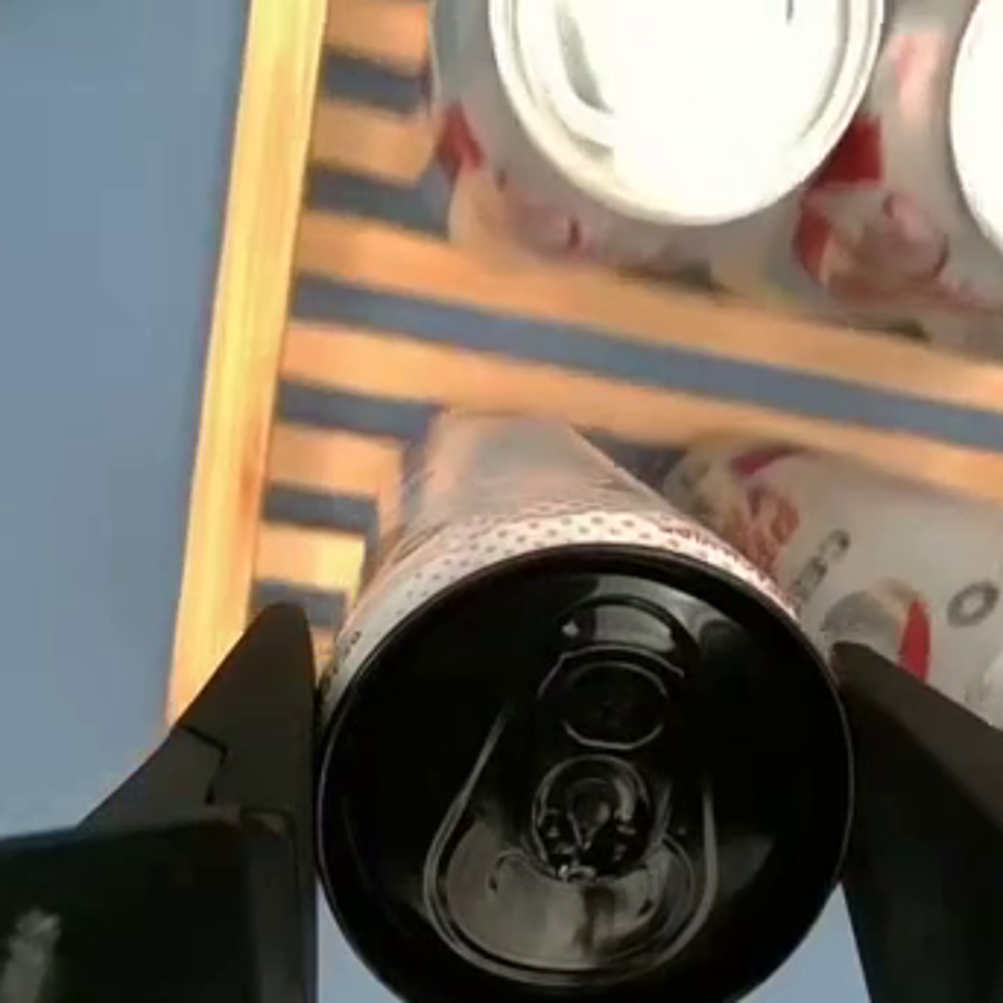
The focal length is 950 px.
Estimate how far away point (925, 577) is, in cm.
14.6
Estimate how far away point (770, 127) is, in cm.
13.0
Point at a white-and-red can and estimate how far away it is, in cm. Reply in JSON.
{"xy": [641, 118], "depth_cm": 12.7}
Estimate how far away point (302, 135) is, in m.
0.218
